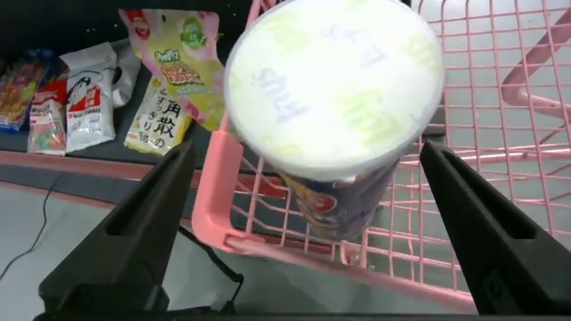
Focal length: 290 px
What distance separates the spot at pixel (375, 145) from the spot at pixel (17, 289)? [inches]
roughly 66.4 inches
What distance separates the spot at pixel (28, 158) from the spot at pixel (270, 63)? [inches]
roughly 32.9 inches
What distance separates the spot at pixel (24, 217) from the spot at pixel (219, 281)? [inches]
roughly 42.7 inches
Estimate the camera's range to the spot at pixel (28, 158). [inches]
roughly 27.0 inches
